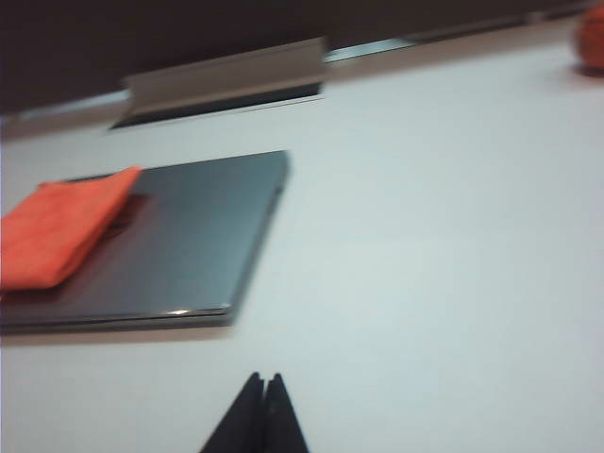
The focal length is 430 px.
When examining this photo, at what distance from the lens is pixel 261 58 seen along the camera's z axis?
0.713 metres

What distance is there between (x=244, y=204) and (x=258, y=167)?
0.066 metres

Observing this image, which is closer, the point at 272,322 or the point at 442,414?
the point at 442,414

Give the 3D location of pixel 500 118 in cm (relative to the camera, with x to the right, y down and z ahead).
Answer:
(20.7, -11.4, 46.1)

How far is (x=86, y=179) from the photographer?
0.558m

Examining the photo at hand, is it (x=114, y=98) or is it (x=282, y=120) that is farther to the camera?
(x=114, y=98)

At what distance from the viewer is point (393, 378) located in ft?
0.824

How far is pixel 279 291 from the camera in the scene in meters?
0.332

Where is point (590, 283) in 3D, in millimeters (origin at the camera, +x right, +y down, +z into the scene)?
(178, 37, 271)

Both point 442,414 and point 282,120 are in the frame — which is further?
point 282,120

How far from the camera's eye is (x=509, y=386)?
9.14 inches

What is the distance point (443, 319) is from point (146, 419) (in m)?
0.197

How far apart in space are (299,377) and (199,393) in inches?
2.61

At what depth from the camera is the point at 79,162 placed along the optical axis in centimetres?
65.2

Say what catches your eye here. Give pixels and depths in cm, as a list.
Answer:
- rag [57, 232]: 42.0 cm
- lid [197, 236]: 38.5 cm

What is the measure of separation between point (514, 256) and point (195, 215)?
0.278 metres

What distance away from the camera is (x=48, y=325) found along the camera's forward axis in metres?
0.349

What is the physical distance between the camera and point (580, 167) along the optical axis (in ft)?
1.199
